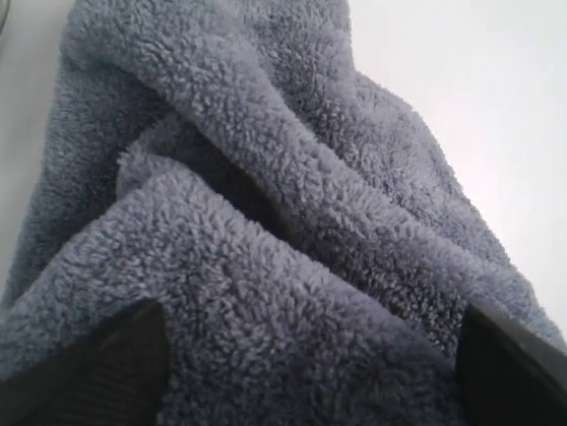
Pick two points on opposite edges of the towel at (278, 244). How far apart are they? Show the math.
True span ~ 16.7 cm
Edges: (17, 244), (500, 244)
Apparent span = 500 - 17 = 483 px
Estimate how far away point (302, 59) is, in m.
0.160
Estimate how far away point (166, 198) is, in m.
0.130
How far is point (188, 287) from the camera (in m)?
0.119
